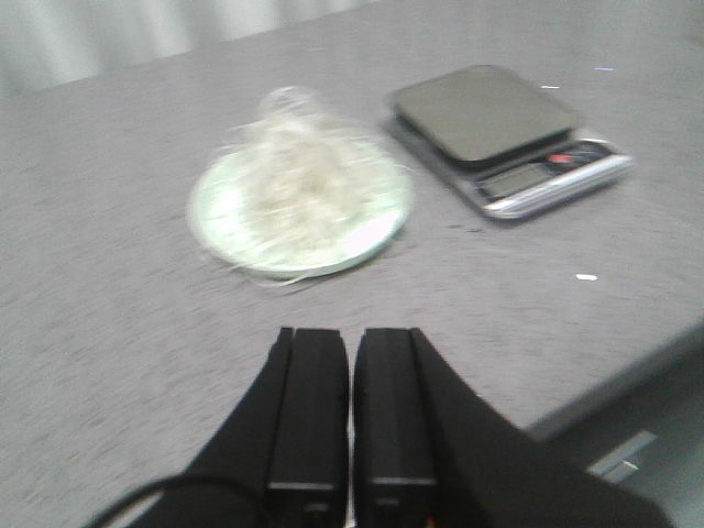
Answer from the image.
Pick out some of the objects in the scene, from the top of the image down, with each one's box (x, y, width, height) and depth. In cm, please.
- digital kitchen scale: [386, 66, 248, 153]; 46.4 cm
- light green plate: [187, 154, 224, 125]; 45.4 cm

